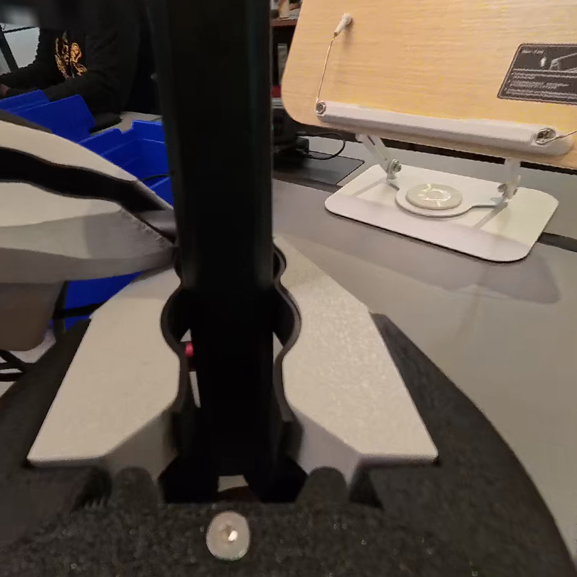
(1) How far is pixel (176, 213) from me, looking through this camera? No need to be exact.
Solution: The camera is 9 centimetres from pixel (176, 213).
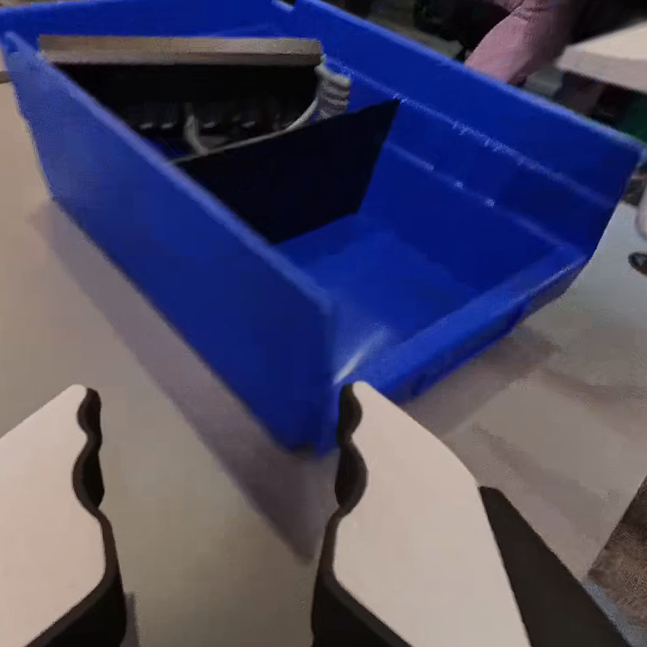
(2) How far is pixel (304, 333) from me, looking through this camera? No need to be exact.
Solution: The camera is 17 centimetres from pixel (304, 333).
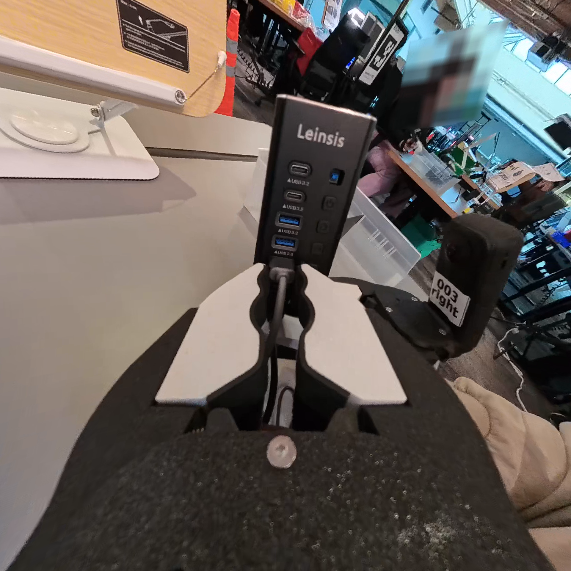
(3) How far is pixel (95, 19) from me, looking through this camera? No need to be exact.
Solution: The camera is 21 centimetres from pixel (95, 19).
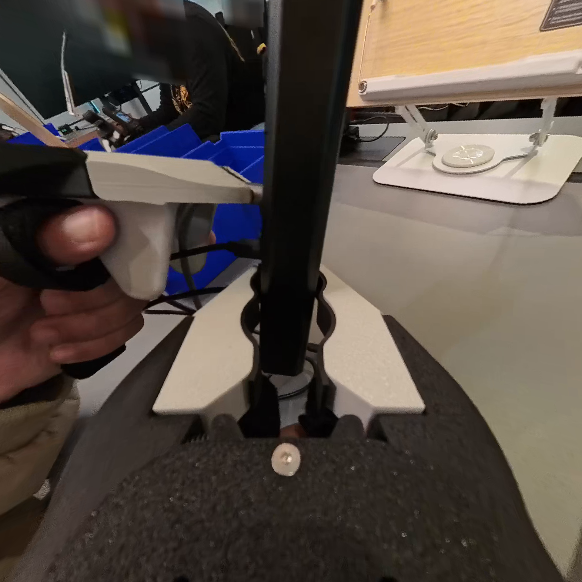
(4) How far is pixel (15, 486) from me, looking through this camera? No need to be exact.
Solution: The camera is 16 centimetres from pixel (15, 486).
